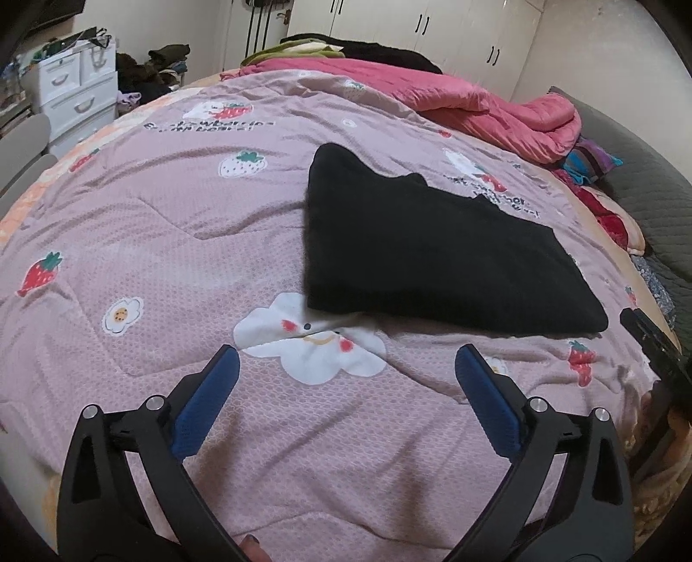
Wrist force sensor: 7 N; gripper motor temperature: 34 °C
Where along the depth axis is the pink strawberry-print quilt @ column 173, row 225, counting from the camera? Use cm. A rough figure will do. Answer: approx. 21 cm
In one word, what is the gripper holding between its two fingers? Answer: Nothing
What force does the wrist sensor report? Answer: The wrist force sensor reports 7 N.
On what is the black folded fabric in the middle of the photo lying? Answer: The black fabric is lying on a pink bedspread printed with strawberries and flowers.
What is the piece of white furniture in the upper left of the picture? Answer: A chest of drawers
